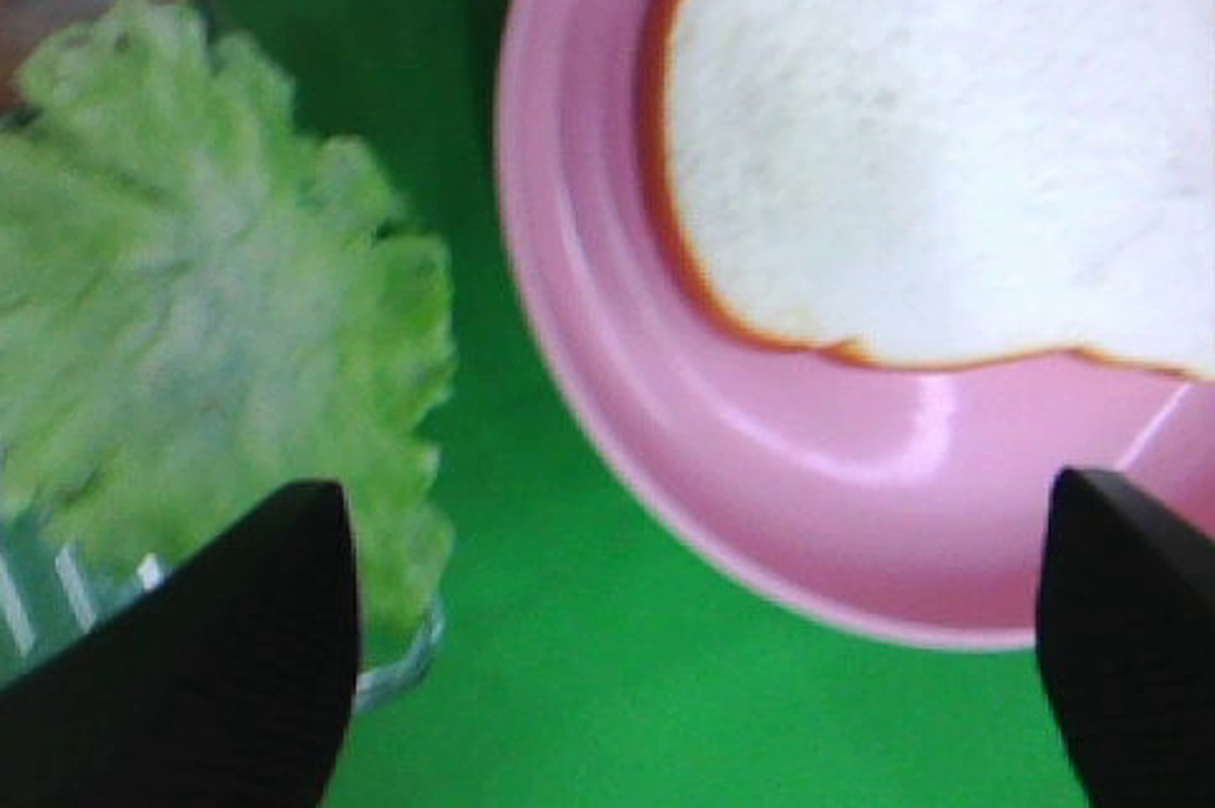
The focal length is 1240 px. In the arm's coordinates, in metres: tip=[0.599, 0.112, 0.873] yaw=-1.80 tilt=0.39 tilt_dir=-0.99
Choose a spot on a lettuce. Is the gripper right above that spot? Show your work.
Lettuce: pixel (185, 296)
Spot straight below the gripper: (493, 329)
Gap right in the image ~ -0.056 m
Gap up in the image ~ 0.012 m
Image right, in the arm's axes = (cos(yaw), sin(yaw)) = (cos(-1.80), sin(-1.80)) = (-0.227, -0.974)
Image up, in the arm's axes = (-sin(yaw), cos(yaw)) = (0.974, -0.227)
Move = gap right * image right + gap up * image up = -0.056 * (-0.227, -0.974) + 0.012 * (0.974, -0.227) = (0.024, 0.052) m
New position = tip + move = (0.599, 0.112) + (0.024, 0.052) = (0.623, 0.164) m
Distance to move = sqrt(0.024**2 + 0.052**2) = 0.057 m
Lined up (within 0.02 m)? 0.057 >= 0.02, so no
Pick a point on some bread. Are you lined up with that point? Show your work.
Bread: pixel (933, 112)
Spot straight below the gripper: (493, 329)
Gap right in the image ~ 0.085 m
Gap up in the image ~ 0.046 m
Image right, in the arm's axes = (cos(yaw), sin(yaw)) = (cos(-1.80), sin(-1.80)) = (-0.227, -0.974)
Image up, in the arm's axes = (-sin(yaw), cos(yaw)) = (0.974, -0.227)
Move = gap right * image right + gap up * image up = 0.085 * (-0.227, -0.974) + 0.046 * (0.974, -0.227) = (0.026, -0.093) m
New position = tip + move = (0.599, 0.112) + (0.026, -0.093) = (0.625, 0.019) m
Distance to move = sqrt(0.026**2 + (-0.093)**2) = 0.097 m
Lined up (within 0.02 m)? 0.097 >= 0.02, so no
